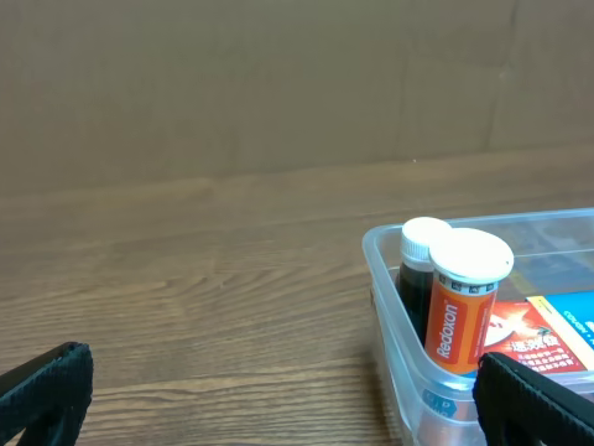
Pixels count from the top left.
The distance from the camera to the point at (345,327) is 32.9 cm.
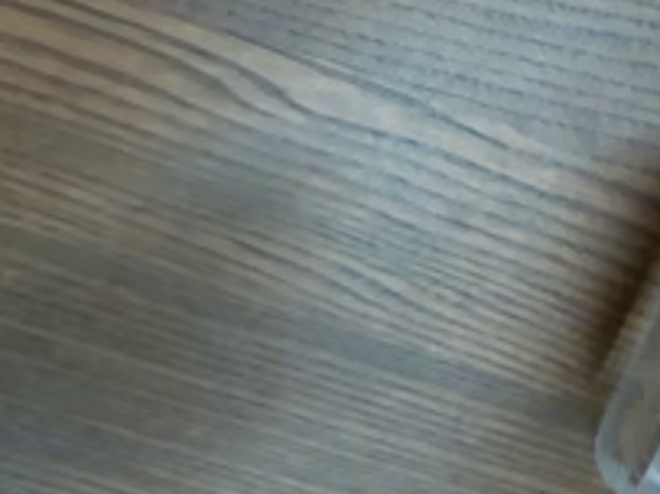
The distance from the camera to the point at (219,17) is 30.2 cm.
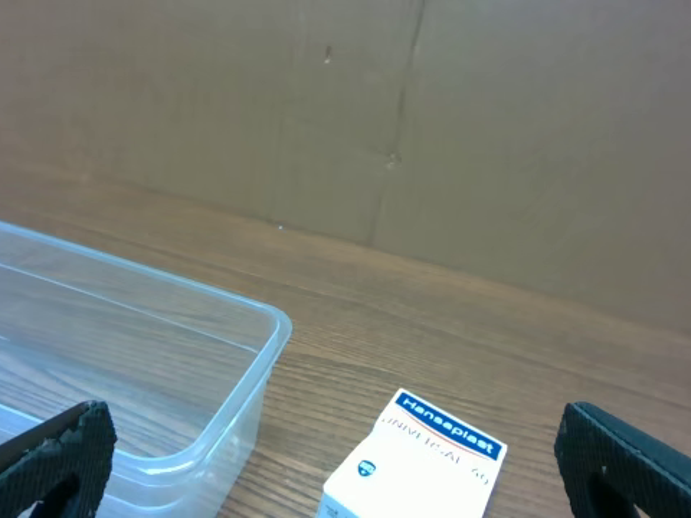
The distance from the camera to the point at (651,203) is 54.0 cm.
